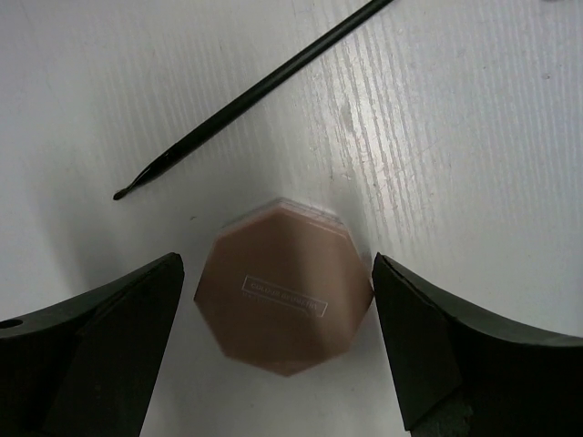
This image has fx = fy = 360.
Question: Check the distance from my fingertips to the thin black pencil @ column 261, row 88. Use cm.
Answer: About 7.2 cm

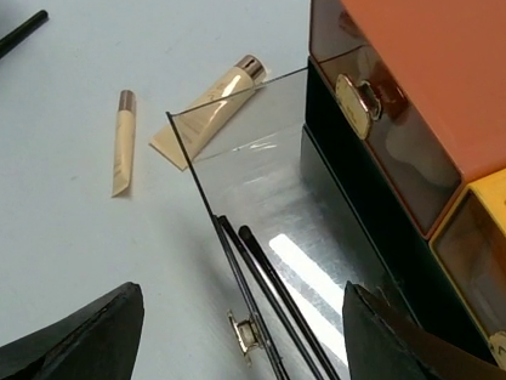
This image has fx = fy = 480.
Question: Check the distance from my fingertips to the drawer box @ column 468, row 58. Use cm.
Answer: About 18.8 cm

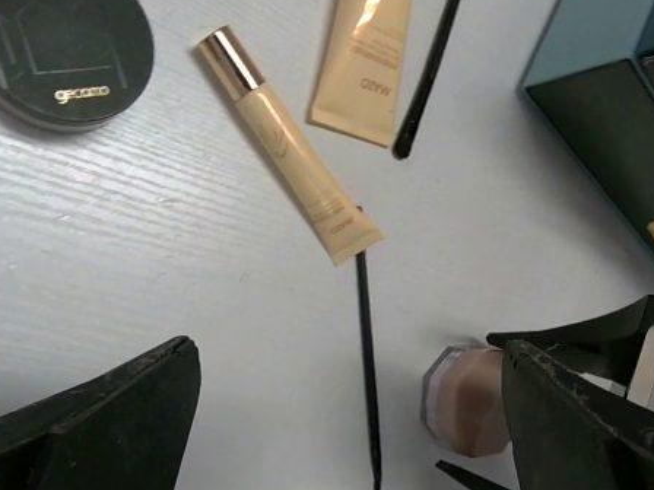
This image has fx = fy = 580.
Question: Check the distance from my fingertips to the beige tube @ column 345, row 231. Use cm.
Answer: About 15.4 cm

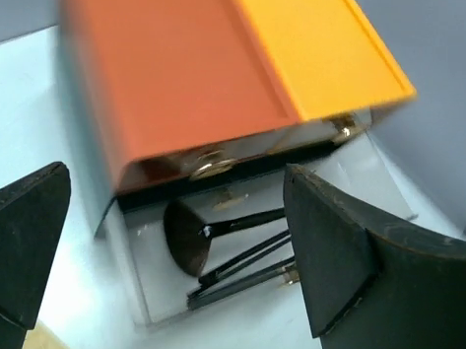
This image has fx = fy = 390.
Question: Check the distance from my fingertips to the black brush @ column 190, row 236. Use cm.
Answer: About 34.7 cm

